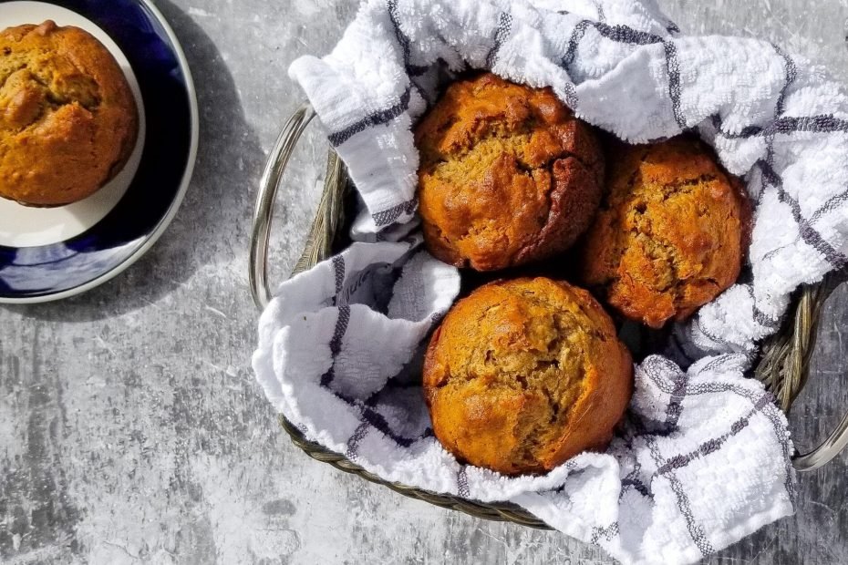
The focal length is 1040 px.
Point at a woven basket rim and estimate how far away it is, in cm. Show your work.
Location: (767, 368)
Edges: (279, 418), (808, 368)
Size in the image = sqrt((808 - 279)**2 + (418 - 368)**2) = 531 px
Actual size ~ 20.2 cm
Depth = focal length * actual size / size in the image = 1040 * 20.2 / 531 = 39.6 cm
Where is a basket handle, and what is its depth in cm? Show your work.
Location: (269, 197)
Edges: (263, 308), (311, 106)
Size in the image = sqrt((311 - 263)**2 + (308 - 106)**2) = 208 px
Actual size ~ 7.9 cm
Depth = focal length * actual size / size in the image = 1040 * 7.9 / 208 = 39.5 cm
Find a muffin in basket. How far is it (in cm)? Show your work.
Location: (526, 375)
Edges: (428, 405), (625, 348)
Size in the image = sqrt((625 - 428)**2 + (405 - 348)**2) = 205 px
Actual size ~ 7.4 cm
Depth = focal length * actual size / size in the image = 1040 * 7.4 / 205 = 37.5 cm
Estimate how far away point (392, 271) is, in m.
0.424
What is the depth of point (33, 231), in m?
0.478
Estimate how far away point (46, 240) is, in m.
0.477
